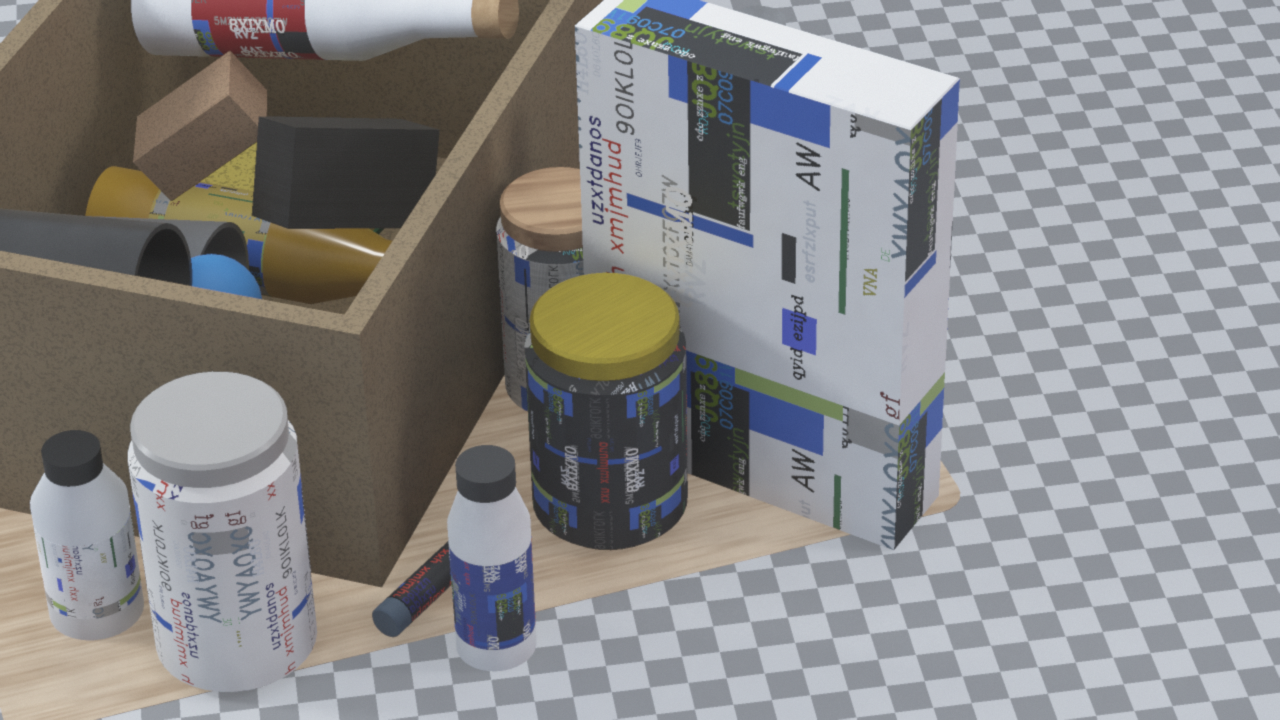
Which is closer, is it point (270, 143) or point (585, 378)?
point (585, 378)

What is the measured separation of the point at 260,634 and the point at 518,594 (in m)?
0.13

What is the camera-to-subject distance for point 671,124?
1654 mm

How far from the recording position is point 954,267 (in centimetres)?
194.2

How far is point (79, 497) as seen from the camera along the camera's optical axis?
1.65 metres

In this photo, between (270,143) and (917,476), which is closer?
(917,476)

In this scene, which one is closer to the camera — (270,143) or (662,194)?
(662,194)

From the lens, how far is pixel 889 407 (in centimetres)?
168.1

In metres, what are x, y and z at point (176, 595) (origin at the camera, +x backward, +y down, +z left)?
(-1.620, 0.118, 0.233)

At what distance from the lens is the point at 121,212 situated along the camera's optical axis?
190.8 centimetres

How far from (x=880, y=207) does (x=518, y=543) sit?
0.25 meters

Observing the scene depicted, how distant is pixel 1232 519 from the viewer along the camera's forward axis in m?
1.75

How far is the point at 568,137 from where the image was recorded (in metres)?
1.91

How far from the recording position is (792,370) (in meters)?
1.70

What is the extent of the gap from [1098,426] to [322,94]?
0.55 meters

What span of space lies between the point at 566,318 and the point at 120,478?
260mm

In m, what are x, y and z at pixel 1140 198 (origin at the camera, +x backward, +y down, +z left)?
(-1.996, -0.100, -0.310)
